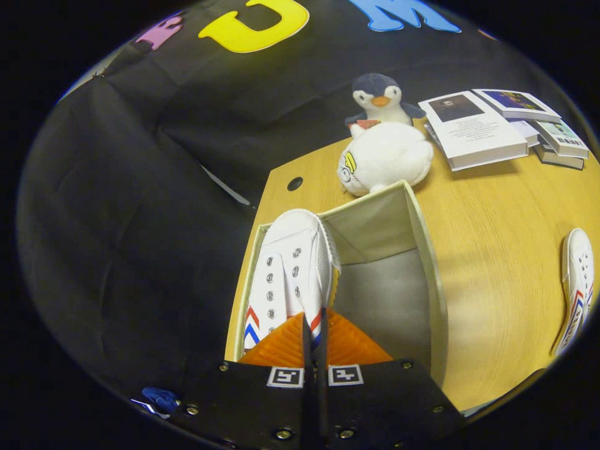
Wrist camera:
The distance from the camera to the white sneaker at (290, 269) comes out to 0.15 metres.
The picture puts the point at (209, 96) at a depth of 0.52 metres.
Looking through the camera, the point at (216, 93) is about 0.51 metres away.
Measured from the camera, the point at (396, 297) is 0.26 metres away.
